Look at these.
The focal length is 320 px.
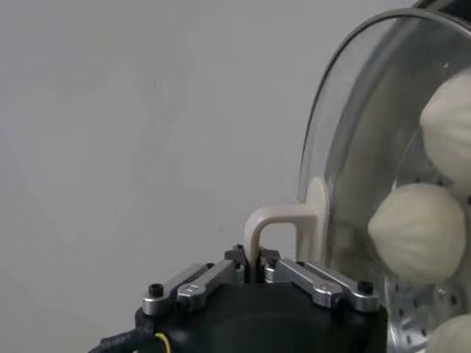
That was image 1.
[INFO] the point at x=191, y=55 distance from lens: 50.6 centimeters
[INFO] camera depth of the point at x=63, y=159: 50.4 centimeters
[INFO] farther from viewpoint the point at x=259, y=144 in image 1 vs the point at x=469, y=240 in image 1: the point at x=259, y=144 in image 1
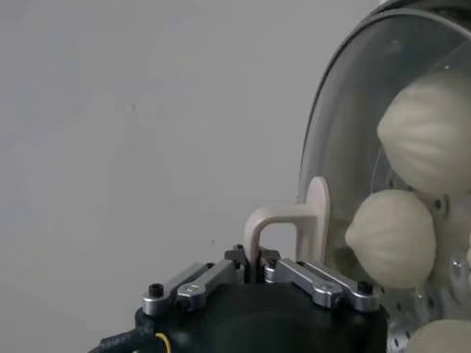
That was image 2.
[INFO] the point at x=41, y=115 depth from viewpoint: 49.9 centimeters
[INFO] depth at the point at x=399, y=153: 18.9 centimeters
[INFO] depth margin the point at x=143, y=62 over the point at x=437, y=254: 28.6 centimeters
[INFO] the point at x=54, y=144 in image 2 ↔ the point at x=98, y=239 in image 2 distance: 16.9 centimeters
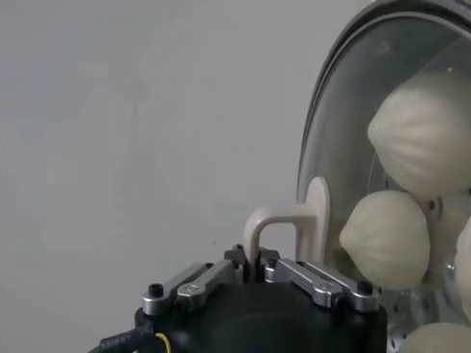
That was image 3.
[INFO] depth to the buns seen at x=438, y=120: 16.2 centimeters
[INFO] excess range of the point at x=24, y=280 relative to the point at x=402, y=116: 35.0 centimeters
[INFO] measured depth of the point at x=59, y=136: 50.9 centimeters
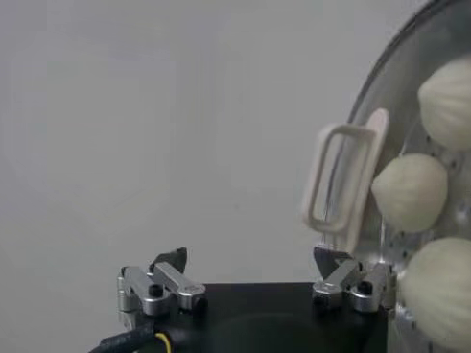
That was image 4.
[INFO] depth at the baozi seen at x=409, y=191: 28.5 centimeters
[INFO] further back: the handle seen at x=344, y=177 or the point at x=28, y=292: the point at x=28, y=292
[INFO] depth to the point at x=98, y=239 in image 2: 52.0 centimeters
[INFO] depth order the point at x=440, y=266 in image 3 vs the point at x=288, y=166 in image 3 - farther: the point at x=288, y=166 in image 3
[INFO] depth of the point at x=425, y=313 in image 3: 22.7 centimeters
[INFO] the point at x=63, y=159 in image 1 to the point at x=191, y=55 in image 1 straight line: 26.5 centimeters
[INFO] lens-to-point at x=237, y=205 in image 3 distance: 53.4 centimeters
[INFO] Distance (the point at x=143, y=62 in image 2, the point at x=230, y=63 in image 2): 14.1 centimeters
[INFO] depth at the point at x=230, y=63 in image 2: 51.7 centimeters
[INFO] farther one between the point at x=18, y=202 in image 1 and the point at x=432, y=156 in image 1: the point at x=18, y=202 in image 1
